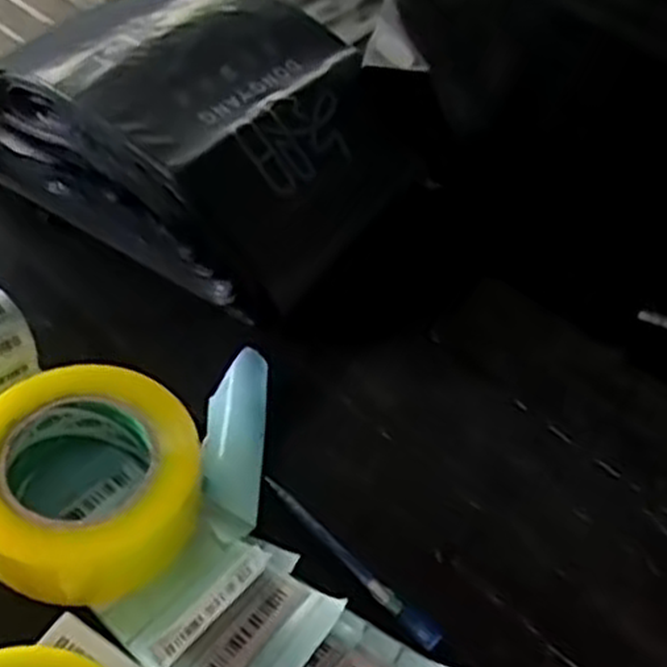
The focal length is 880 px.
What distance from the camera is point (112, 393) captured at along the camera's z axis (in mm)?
491

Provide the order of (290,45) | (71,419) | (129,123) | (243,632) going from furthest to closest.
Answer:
(290,45) > (129,123) > (71,419) > (243,632)

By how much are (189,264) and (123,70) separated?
139 millimetres

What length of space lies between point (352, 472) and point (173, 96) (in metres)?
0.286

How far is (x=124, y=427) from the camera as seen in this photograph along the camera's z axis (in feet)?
1.646

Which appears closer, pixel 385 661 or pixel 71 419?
pixel 385 661

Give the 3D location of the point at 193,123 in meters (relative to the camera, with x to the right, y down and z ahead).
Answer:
(-0.094, -0.140, 0.595)

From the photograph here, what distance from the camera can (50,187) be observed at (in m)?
0.644

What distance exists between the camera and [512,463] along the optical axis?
0.540 m

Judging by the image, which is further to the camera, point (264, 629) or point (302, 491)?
point (302, 491)

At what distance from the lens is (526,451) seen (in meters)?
0.547

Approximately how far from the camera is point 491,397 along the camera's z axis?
575 millimetres

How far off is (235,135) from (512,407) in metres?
0.257

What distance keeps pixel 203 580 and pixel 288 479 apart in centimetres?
7.8

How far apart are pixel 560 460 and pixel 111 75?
39.1 centimetres

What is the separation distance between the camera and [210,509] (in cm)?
49.7

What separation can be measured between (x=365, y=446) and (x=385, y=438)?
1.4 cm

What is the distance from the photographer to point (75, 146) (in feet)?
1.980

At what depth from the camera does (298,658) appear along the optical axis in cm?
42.9

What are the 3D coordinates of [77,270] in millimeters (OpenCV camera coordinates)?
(-177, -43, 607)

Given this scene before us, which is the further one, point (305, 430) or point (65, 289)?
point (65, 289)

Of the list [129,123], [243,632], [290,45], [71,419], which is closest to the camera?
[243,632]

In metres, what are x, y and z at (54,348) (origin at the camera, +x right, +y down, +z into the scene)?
(-0.179, 0.010, 0.562)
